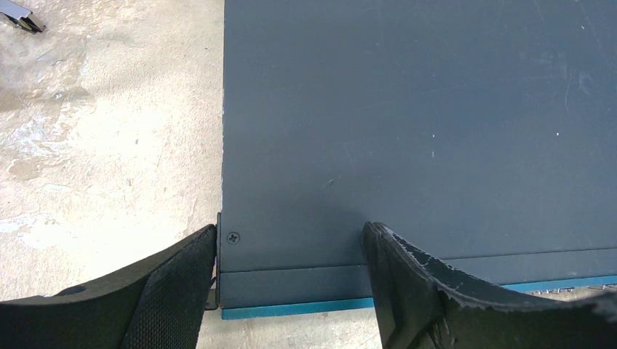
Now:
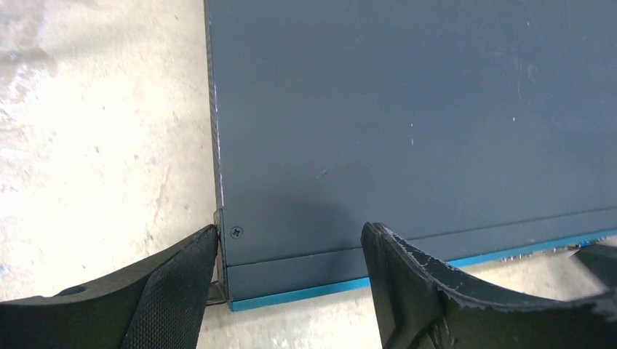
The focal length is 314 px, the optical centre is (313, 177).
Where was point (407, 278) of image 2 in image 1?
on the gripper
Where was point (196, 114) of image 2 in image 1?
hidden
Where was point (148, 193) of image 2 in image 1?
[176, 225]
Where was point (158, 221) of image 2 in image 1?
hidden
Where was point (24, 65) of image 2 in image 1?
[68, 104]
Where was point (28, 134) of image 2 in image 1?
[69, 169]
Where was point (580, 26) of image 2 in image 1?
out of view
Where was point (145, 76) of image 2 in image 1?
[176, 109]
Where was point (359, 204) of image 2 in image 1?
hidden
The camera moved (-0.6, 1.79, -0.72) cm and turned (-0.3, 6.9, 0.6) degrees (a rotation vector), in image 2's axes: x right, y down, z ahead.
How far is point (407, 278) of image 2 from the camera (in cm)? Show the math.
In image 1: it moves with the camera, so can't triangulate
Estimated depth ≈ 8.7 cm
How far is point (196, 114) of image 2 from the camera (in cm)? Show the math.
In image 1: hidden, so can't triangulate
Estimated depth ≈ 18.6 cm
